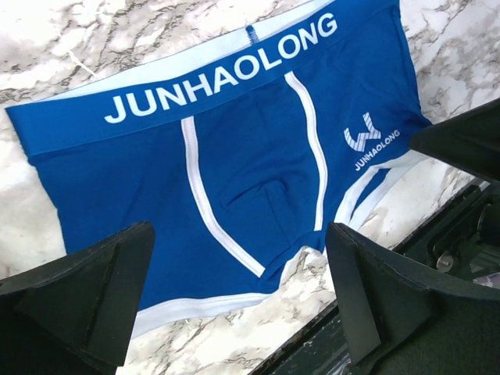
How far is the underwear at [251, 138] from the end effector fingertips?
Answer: 11.6 cm
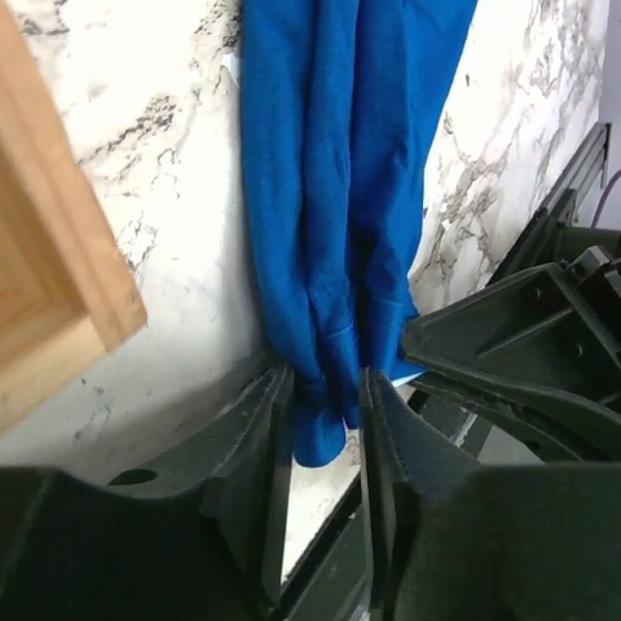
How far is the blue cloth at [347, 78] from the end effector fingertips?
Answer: 8.7 cm
